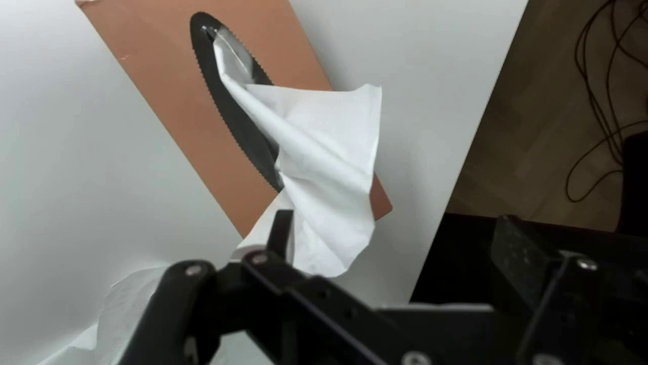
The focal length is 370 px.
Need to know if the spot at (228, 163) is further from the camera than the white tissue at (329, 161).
yep
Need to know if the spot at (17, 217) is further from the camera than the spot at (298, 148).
yep
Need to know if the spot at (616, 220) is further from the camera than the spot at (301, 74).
yep
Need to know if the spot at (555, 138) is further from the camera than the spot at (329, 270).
yep
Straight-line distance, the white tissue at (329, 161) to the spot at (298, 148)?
1.9 cm
